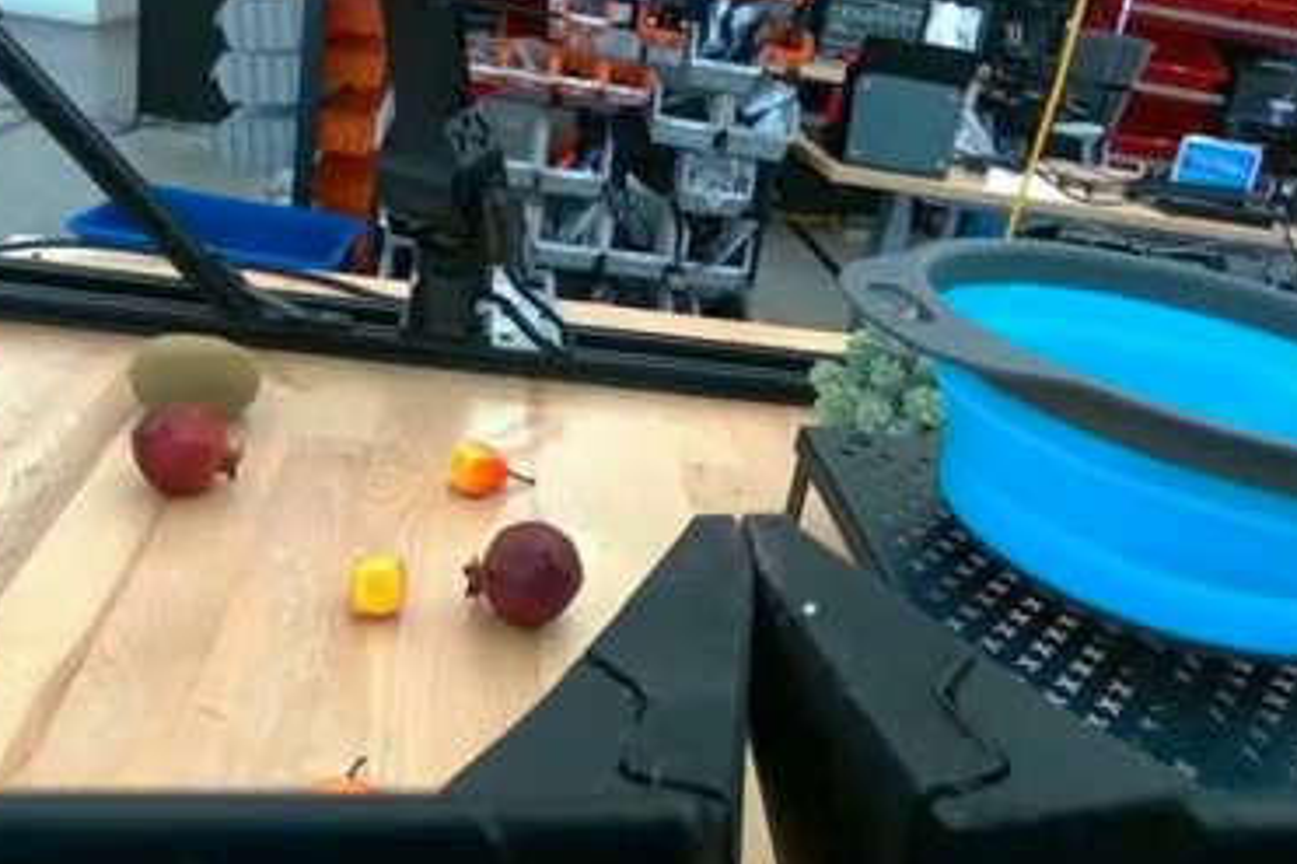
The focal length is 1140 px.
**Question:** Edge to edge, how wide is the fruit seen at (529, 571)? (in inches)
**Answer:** 1.9 in

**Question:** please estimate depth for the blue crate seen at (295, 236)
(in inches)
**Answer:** 100.9 in

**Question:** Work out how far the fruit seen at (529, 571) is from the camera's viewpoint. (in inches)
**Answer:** 20.4 in

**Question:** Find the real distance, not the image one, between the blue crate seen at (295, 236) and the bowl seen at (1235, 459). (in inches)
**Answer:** 97.6 in

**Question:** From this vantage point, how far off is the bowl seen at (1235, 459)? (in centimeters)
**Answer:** 27.2 cm

